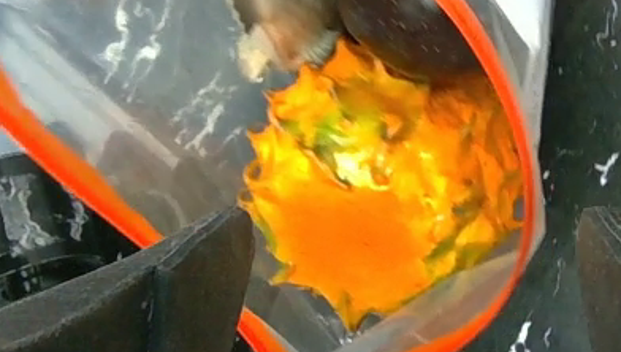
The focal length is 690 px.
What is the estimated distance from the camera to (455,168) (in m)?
0.212

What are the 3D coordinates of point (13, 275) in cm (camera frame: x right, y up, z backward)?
(-14.5, -4.9, -38.3)

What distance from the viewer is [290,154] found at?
0.220 metres

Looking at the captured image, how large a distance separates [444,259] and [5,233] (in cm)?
26.2

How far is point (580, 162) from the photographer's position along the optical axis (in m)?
0.319

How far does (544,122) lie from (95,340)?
0.285 m

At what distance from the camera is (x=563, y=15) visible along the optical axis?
32.6cm

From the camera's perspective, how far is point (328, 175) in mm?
215

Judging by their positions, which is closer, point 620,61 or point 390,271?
point 390,271

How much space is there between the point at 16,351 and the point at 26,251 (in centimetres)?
33.0

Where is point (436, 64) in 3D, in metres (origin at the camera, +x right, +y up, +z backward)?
(0.039, 0.035, -0.210)

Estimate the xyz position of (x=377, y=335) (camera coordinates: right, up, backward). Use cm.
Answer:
(2.1, -4.9, -21.3)

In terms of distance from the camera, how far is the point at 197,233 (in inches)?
5.06

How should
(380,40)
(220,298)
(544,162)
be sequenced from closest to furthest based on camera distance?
(220,298)
(380,40)
(544,162)

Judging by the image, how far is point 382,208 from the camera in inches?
8.36

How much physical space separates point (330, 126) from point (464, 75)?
4.6 centimetres

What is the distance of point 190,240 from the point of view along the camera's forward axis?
124 mm

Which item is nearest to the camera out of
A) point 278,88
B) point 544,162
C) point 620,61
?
point 278,88

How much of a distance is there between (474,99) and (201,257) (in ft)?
0.412

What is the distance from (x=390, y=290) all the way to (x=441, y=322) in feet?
0.094

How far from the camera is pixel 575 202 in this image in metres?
0.320

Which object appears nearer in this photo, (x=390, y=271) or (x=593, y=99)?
(x=390, y=271)

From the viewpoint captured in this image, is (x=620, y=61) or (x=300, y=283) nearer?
(x=300, y=283)
